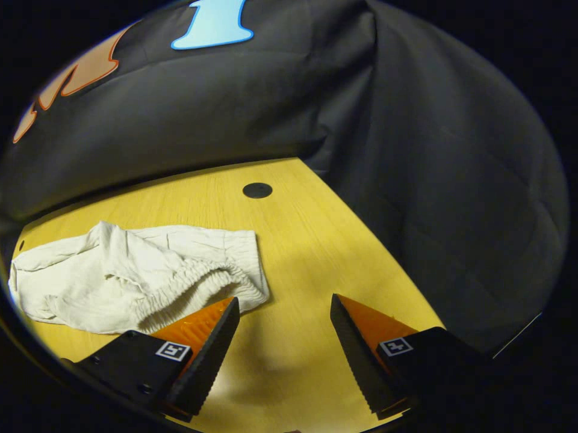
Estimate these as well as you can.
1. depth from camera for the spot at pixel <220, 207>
11 inches.
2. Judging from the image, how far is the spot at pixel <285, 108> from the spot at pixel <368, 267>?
14 inches.
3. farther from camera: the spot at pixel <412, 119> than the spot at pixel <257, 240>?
Yes.
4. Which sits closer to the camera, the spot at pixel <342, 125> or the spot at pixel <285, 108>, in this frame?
The spot at pixel <285, 108>.
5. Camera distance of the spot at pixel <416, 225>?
15 inches.
